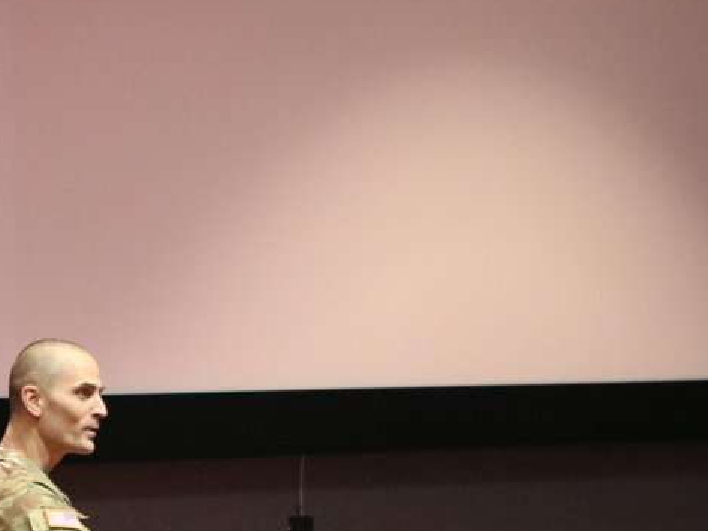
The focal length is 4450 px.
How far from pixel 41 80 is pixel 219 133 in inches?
29.1

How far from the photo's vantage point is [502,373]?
13.3 metres

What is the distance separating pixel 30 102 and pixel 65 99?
141mm

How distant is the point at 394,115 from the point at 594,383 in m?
1.19

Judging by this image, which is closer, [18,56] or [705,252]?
[18,56]

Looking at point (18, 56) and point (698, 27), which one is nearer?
point (18, 56)

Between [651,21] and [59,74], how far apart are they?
2678mm

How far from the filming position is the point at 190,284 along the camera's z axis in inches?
478

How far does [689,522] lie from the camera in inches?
562

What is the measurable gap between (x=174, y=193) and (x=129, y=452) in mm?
743

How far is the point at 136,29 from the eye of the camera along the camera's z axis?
471 inches

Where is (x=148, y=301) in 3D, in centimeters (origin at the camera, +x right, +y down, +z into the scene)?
(-55, 10, 1199)

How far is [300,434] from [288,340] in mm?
267

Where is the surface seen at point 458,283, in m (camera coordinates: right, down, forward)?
(0.31, 0.05, 13.11)

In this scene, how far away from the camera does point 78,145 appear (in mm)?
11794

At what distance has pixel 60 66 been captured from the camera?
1174 centimetres

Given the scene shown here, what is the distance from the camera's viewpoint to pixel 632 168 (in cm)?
1373

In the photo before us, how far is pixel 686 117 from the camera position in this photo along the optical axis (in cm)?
1392

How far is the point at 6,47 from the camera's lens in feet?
38.0

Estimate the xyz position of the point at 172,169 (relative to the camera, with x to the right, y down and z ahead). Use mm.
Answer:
(-492, -260, 12092)
